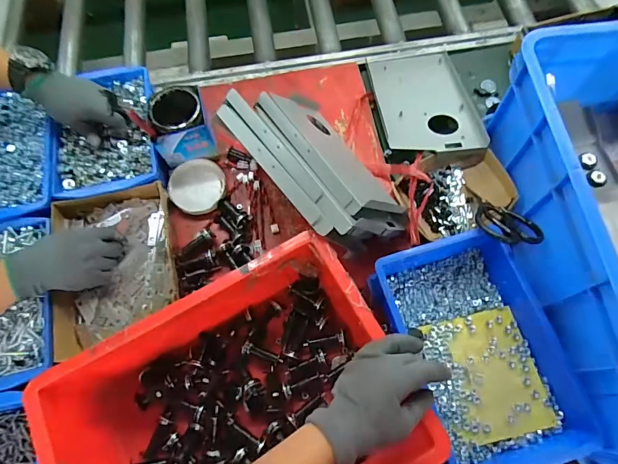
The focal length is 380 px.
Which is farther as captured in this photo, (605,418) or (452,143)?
(452,143)

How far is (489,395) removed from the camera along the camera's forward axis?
535 millimetres

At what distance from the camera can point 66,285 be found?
0.57m

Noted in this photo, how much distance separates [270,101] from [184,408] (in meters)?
0.48

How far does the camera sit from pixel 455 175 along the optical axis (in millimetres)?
681

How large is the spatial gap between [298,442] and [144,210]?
465 mm

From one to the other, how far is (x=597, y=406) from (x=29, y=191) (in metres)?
0.90

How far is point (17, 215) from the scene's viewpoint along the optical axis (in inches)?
24.82

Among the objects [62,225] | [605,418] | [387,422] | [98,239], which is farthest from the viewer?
[62,225]

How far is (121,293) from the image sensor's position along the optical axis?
2.042 feet

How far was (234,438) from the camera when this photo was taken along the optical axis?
1.755 feet

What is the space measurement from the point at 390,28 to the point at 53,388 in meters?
0.91

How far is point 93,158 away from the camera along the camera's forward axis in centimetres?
68.6

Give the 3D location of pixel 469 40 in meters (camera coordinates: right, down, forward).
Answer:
(0.336, -0.398, 0.803)

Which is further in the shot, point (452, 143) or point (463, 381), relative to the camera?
point (452, 143)

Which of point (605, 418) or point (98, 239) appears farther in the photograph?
point (98, 239)

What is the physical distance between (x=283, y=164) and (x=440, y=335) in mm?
337

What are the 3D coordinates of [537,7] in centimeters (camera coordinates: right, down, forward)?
(63.3, -62.0, 106.5)

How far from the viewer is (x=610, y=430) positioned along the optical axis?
476 millimetres

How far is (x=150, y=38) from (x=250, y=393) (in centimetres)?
106.4

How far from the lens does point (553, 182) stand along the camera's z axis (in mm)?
524

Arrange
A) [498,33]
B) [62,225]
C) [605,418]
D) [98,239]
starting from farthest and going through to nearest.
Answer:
[498,33] → [62,225] → [98,239] → [605,418]

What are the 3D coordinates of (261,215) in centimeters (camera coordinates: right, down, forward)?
(-8.4, -3.0, 68.3)
